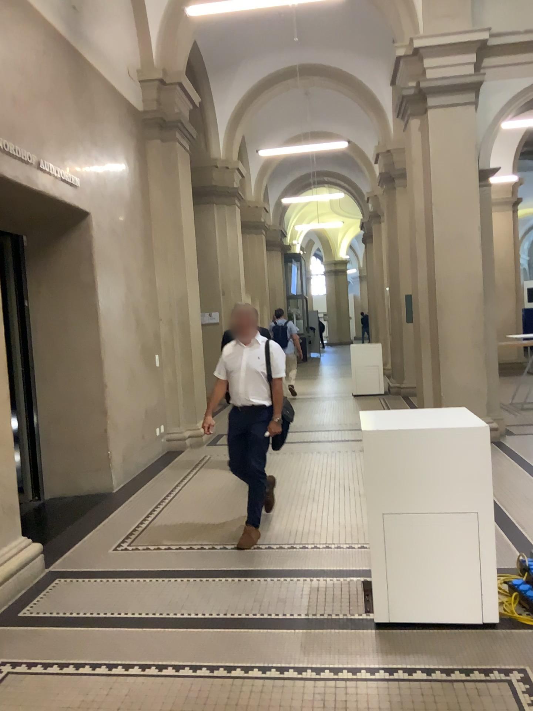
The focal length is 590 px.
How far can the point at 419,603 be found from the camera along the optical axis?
2.93 metres

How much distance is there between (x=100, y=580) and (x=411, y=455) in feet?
7.01

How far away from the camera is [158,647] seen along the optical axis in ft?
9.45

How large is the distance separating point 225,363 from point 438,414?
175 cm

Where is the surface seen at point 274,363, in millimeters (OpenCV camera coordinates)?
(69, 118, 4324)

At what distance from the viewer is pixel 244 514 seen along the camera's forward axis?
4684 millimetres

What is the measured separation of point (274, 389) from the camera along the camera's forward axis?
434 centimetres

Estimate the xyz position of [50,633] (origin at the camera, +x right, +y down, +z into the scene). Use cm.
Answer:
(-112, 148, 307)

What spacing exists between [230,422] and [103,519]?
1.45m

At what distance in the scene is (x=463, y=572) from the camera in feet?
9.48

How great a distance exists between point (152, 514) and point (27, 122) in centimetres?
322

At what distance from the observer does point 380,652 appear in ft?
8.96

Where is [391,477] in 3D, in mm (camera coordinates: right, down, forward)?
(619, 638, 2908)

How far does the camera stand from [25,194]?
453cm

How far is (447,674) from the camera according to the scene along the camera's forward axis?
2.55 meters

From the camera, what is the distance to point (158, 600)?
134 inches

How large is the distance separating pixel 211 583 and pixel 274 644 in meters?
0.82

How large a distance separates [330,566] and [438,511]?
1.10 metres
